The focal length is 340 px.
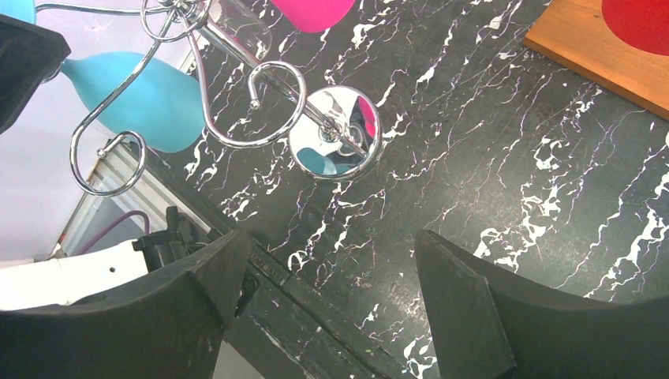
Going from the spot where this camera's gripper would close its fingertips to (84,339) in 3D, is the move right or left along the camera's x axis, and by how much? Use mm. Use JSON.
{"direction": "left", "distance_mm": 31}

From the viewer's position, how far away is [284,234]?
52.5 centimetres

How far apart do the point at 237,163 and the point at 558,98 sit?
468 millimetres

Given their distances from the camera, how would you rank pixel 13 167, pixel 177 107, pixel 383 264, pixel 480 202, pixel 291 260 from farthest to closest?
pixel 13 167 > pixel 291 260 > pixel 383 264 > pixel 480 202 > pixel 177 107

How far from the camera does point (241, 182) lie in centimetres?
55.9

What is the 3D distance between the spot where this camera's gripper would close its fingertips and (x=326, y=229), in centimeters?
35.7

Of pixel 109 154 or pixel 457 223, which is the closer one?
pixel 457 223

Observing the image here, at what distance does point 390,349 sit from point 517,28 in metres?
0.459

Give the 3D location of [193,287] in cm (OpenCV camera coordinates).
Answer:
(-3.9, 2.6, 9.3)

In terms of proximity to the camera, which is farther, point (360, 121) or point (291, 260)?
point (291, 260)

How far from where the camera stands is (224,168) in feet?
1.878

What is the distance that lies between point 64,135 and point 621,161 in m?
0.828

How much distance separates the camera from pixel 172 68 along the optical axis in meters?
0.314

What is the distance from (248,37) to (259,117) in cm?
14.8

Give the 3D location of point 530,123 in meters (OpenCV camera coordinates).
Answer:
(0.248, -0.088, 0.431)

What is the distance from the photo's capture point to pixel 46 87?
523 millimetres

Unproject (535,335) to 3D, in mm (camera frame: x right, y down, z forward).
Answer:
(36, 26, 61)

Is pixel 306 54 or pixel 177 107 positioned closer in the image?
pixel 177 107

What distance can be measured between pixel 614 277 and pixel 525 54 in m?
0.291

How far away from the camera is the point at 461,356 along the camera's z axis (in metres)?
0.096

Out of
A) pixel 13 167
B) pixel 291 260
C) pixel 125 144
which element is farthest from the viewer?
pixel 125 144

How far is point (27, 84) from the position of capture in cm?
18.5

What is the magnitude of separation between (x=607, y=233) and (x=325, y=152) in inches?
14.24

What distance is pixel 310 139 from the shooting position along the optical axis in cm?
50.5

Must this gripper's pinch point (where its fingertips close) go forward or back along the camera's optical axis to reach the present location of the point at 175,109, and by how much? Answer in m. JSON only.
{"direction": "forward", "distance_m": 0.157}

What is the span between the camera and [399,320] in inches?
18.03

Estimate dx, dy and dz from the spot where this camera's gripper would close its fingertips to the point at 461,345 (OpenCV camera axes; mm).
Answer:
(43, 25, -54)
